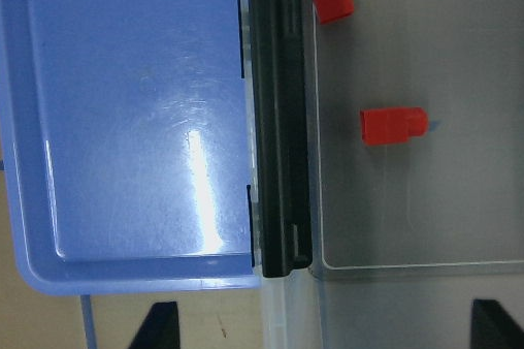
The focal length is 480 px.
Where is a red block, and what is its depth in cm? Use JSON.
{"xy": [385, 126], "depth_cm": 42.3}
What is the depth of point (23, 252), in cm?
45.8
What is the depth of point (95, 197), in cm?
47.4
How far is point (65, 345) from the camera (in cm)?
49.5
